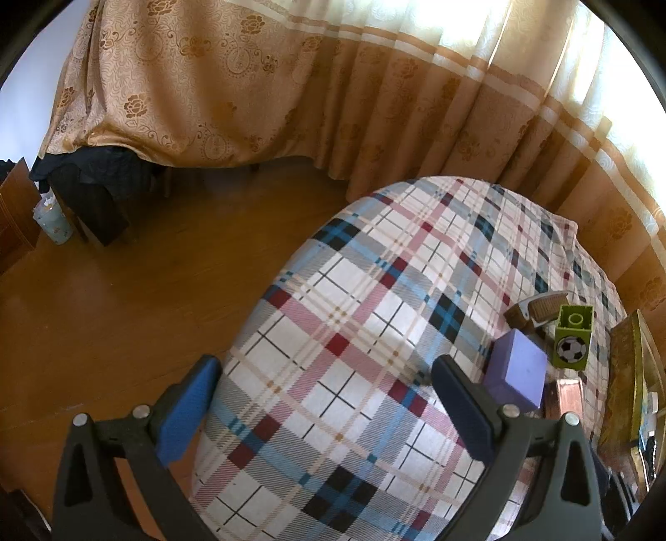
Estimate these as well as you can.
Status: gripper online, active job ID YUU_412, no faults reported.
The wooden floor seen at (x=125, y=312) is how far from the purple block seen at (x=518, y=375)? 95.8 cm
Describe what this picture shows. A gripper is held over a surface covered with a plaid cloth, with a few small objects on it, and a wooden floor and patterned curtains lie beyond.
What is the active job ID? YUU_412
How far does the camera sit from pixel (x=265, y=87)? 69.7 cm
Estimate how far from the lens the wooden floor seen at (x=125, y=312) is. 66.0 cm
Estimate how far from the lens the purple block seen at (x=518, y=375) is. 10.2 cm
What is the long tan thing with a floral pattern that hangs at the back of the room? It is a curtain.
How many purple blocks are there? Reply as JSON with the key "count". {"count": 1}
